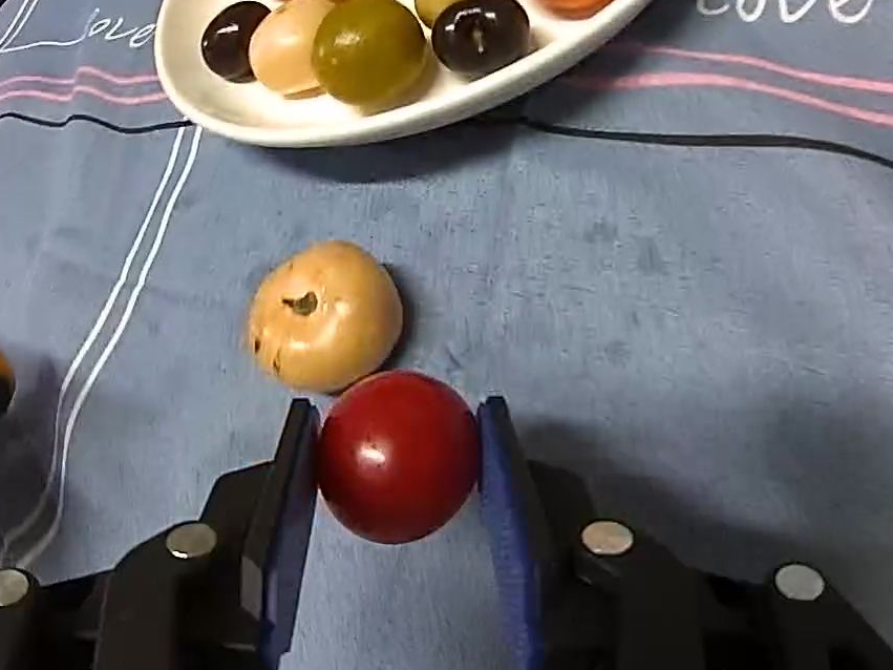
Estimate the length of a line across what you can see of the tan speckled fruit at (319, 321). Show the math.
Real size ≈ 4.6 cm
Endpoints: (256, 359), (392, 279)
Apparent size = √((392 − 256)² + (359 − 279)²) = 158 px
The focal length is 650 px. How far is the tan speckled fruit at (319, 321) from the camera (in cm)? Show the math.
Depth = focal length × real size / apparent size = 650 × 4.6 / 158 = 18.9 cm
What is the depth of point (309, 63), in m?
0.231
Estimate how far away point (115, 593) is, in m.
0.062
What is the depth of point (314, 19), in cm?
23.0
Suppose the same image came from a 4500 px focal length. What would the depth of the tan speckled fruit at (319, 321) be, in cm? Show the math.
Depth = focal length × real size / apparent size = 4500 × 4.6 / 158 = 131.0 cm
